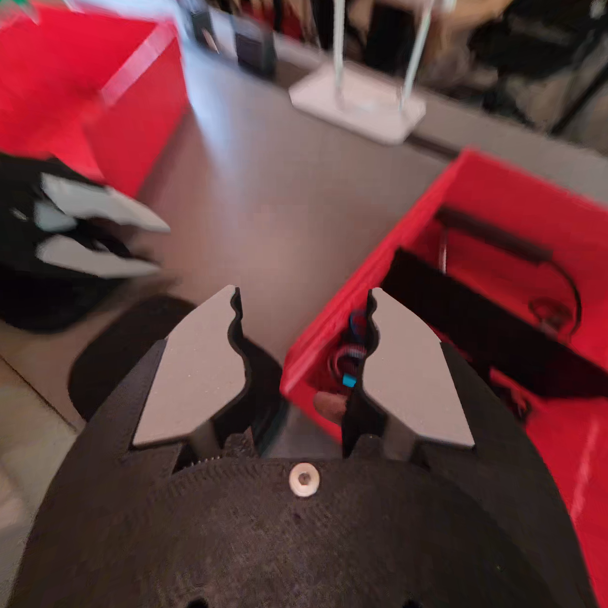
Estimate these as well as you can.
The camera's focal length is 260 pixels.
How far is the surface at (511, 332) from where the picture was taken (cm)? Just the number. 20.5
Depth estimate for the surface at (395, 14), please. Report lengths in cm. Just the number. 148.4
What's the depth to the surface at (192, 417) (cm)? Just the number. 6.5
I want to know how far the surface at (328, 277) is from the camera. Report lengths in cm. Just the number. 29.9
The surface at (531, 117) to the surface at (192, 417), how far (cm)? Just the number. 285.0
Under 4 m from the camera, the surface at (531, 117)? Yes
